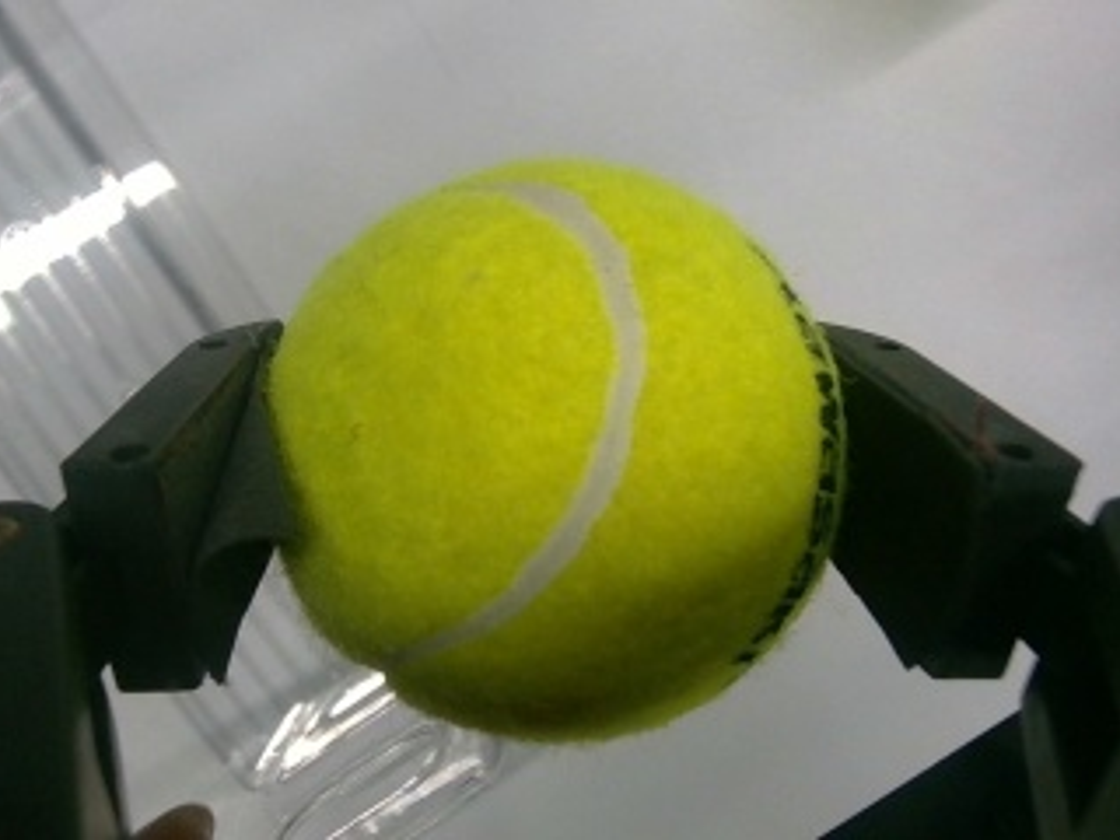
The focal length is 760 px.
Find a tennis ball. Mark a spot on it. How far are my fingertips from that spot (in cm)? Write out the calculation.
Where the fingertips would meet: at (541, 387), depth ≈ 10.8 cm
Tennis ball: at (554, 407), depth ≈ 7.4 cm
Ahead = object depth - fingertip depth = 7.4 - 10.8 = -3.4 cm
Right of the fingertips ≈ 0.0 cm
Down from the fingertips ≈ 0.3 cm
Straight-line distance = √(ahead² + right² + down²) = √((-3.4)² + 0.0² + 0.3²) = 3.4 cm
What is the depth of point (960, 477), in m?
0.08
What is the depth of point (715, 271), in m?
0.08
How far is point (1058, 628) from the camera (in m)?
0.07
